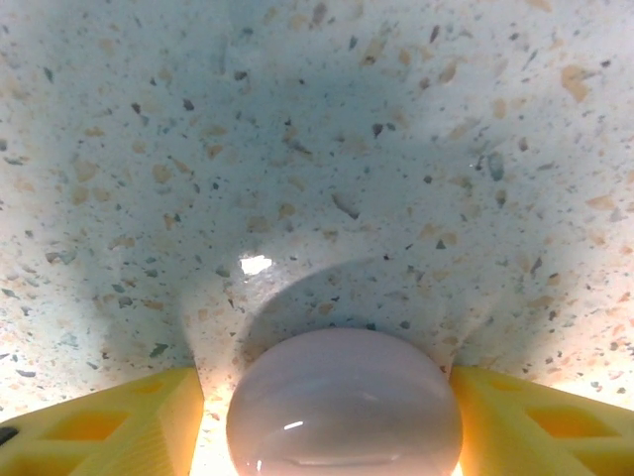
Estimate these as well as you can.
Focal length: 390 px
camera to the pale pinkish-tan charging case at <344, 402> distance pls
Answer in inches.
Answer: 2.7 in or so.
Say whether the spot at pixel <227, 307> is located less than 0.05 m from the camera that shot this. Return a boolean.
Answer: false
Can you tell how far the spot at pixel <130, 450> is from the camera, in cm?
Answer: Depth: 6.1 cm.
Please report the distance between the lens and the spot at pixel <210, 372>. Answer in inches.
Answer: It's about 3.5 in away.
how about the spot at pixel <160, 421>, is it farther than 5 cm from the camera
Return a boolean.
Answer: true
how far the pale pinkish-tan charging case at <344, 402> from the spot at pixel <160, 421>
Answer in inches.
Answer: Around 1.3 in, point to point.
